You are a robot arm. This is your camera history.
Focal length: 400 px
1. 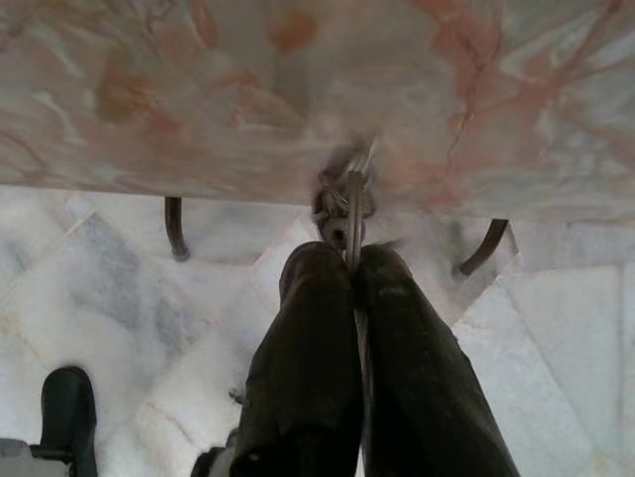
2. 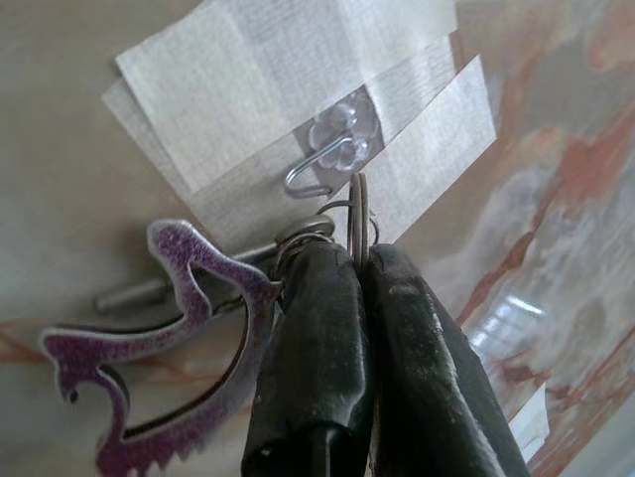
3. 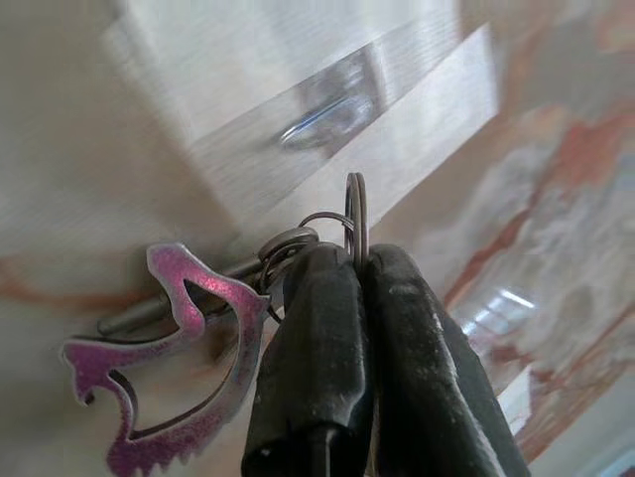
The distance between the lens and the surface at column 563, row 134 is 7.4 in.
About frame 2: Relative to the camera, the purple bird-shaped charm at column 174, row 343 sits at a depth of 3.9 in.
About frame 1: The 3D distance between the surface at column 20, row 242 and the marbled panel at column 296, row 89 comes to 25.7 in.
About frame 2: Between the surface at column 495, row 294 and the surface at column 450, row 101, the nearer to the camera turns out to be the surface at column 450, row 101.
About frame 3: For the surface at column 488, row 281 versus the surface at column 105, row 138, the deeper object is the surface at column 488, row 281.
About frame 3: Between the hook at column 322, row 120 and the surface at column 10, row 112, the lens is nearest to the surface at column 10, row 112.
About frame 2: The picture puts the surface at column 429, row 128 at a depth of 5.2 in.
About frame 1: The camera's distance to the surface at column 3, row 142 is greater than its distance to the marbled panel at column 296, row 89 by 3.1 in.
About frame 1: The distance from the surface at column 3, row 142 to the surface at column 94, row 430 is 20.7 in.
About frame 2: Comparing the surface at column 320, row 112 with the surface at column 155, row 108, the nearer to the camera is the surface at column 155, row 108.
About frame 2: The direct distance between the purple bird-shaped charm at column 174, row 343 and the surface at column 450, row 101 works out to 4.5 in.
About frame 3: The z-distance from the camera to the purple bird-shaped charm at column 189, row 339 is 4.1 in.
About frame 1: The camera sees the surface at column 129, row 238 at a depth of 25.6 in.
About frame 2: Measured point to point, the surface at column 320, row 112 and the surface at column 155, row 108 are 1.7 in apart.
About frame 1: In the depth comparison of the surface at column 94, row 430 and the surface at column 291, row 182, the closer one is the surface at column 291, row 182.
